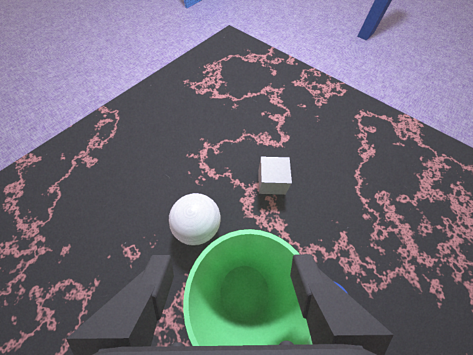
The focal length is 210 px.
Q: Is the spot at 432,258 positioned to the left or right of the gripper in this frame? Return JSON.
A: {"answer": "right"}
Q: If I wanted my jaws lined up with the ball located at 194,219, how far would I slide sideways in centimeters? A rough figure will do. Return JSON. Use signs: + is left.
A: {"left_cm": 4}
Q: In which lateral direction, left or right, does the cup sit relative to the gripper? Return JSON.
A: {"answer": "right"}
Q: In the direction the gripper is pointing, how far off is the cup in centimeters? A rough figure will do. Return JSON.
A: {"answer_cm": 7}
